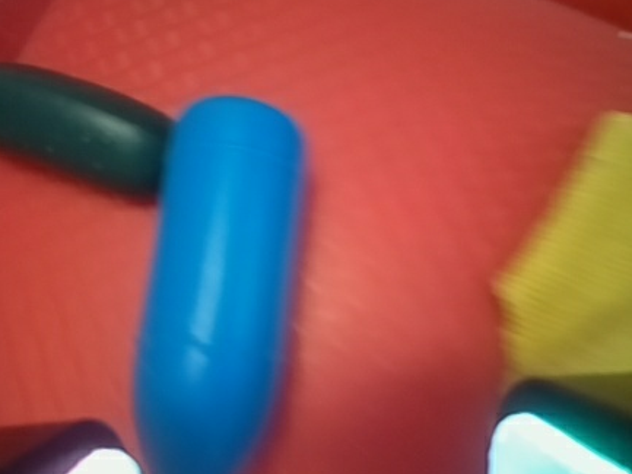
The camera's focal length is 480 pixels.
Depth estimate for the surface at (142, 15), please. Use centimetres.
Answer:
~15.2 cm.
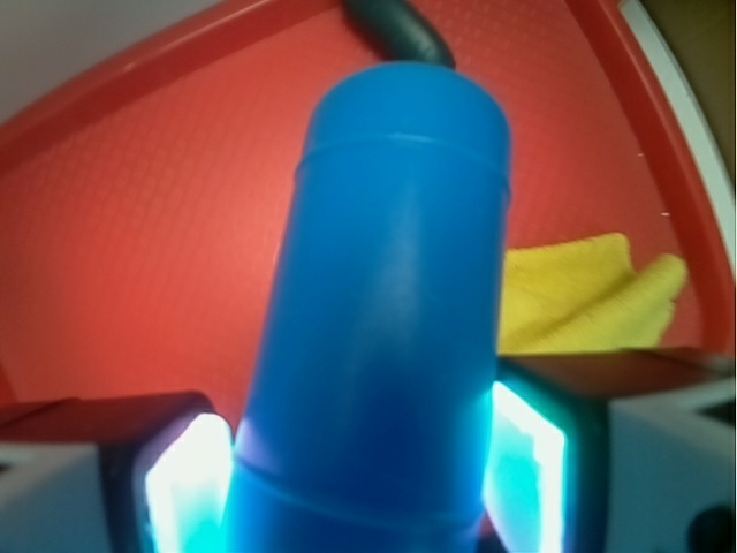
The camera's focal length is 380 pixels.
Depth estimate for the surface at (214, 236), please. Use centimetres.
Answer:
~20.0 cm.
